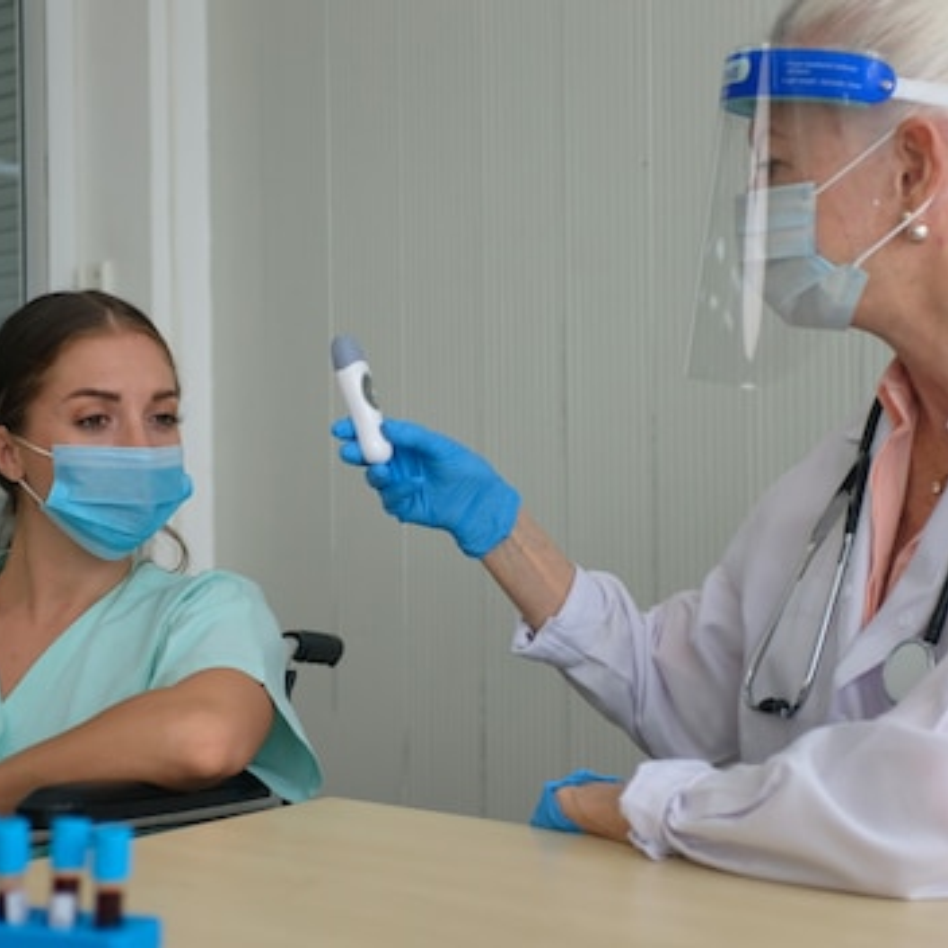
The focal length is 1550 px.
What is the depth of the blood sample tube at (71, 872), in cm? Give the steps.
Edge pixels: (74, 815), (60, 929)
True span ≈ 4.2 cm
Span in pixels = √((74 - 60)² + (929 - 815)²) = 115 px
Depth = focal length × true span / span in pixels = 1550 × 4.2 / 115 = 56.6 cm
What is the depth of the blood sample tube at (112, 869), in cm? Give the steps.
Edge pixels: (113, 823), (110, 929)
True span ≈ 3.9 cm
Span in pixels = √((113 - 110)² + (929 - 823)²) = 106 px
Depth = focal length × true span / span in pixels = 1550 × 3.9 / 106 = 57.0 cm
